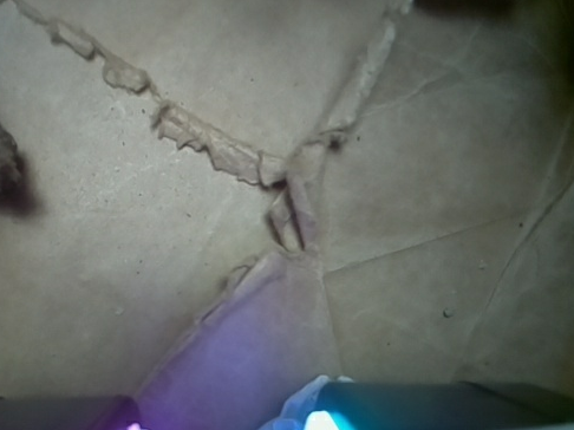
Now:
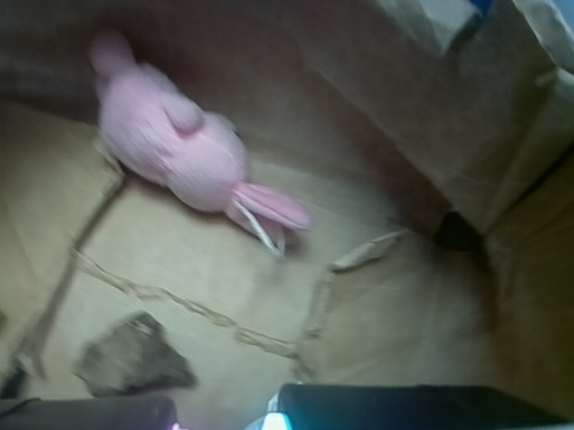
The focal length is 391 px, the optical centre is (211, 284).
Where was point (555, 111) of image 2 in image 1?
out of view
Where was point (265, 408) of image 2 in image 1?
[193, 292]
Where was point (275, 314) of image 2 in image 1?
[254, 91]
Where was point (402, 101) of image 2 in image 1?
out of view
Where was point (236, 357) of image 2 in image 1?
[148, 169]
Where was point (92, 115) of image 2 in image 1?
out of view
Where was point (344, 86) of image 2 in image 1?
out of view
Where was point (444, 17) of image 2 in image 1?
out of view
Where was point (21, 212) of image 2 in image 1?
out of view
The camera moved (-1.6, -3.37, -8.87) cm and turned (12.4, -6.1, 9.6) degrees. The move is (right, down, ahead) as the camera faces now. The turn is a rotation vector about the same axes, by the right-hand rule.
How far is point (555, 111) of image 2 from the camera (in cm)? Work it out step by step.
In image 1: out of view, so can't triangulate
Estimated depth: about 7.5 cm
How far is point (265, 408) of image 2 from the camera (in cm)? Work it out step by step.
In image 1: (193, 292)
Lens distortion: small
With the camera's turn undone = (193, 292) rotated by (-12.4, 6.1, -9.6) degrees = (244, 378)
Disparity in y = 378 - 408 = -30 px
Pixels from centre = 378 - 284 = 94 px
Depth = (focal length * move down - pixels from centre * move ahead) / disparity = (391 * (-3.37) - 94 * (-8.87)) / (-30) = (-1317.67 - (-833.78)) / (-30) = -483.89 / (-30) = 16.1 cm
